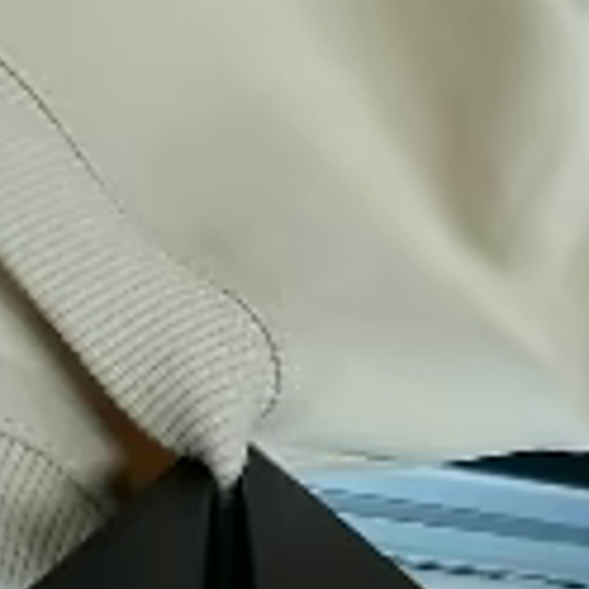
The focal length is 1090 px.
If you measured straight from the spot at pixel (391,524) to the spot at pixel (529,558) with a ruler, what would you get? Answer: 0.06 metres.
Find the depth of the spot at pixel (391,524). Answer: 0.38 metres.
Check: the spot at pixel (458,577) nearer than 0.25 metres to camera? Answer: No.
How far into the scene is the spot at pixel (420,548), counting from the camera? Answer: 0.38 metres.
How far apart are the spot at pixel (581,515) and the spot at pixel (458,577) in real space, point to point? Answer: 0.05 metres.
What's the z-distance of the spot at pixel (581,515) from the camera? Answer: 0.40 metres.
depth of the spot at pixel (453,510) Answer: 0.38 metres.
